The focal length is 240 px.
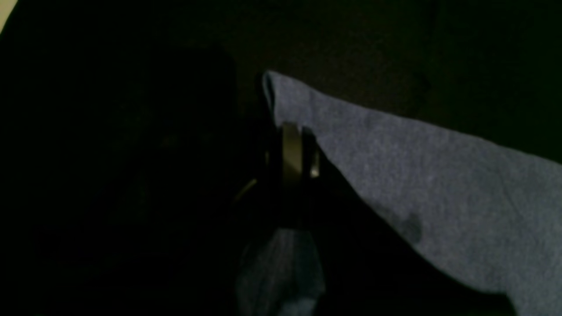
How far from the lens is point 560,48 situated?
139 millimetres
